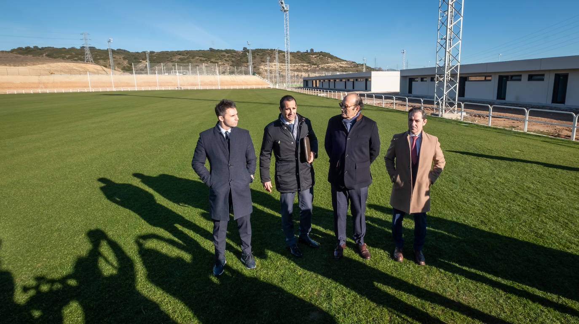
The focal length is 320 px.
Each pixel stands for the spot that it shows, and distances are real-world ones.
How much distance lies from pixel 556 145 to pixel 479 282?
8487 millimetres

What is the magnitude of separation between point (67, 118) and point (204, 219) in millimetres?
16866

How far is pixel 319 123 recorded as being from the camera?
1412cm

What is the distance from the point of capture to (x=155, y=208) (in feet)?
16.9

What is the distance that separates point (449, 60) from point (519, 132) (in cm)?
822

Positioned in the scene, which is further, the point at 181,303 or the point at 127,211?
the point at 127,211

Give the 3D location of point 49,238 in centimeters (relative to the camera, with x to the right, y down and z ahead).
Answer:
(-310, 98, 416)

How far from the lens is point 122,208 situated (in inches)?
203

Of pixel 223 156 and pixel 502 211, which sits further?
pixel 502 211

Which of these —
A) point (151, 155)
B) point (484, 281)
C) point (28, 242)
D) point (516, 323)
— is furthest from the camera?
point (151, 155)

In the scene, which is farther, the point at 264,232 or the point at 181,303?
the point at 264,232

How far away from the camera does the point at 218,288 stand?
3.10 m

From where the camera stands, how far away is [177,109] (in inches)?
861

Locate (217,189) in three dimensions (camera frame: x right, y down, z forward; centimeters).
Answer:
(-70, 27, 316)

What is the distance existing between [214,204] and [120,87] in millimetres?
73305

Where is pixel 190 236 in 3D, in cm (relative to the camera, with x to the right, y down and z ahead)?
(-129, 97, 418)

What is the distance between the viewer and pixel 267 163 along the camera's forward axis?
11.6ft

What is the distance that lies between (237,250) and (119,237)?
1.60m

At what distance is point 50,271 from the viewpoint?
11.2 ft

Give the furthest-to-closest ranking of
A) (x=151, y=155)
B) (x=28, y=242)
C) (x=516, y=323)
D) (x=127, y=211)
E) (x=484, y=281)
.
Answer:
(x=151, y=155), (x=127, y=211), (x=28, y=242), (x=484, y=281), (x=516, y=323)

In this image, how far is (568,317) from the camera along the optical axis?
102 inches

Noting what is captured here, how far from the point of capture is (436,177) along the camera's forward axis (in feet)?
10.9

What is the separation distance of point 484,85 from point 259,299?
3260cm
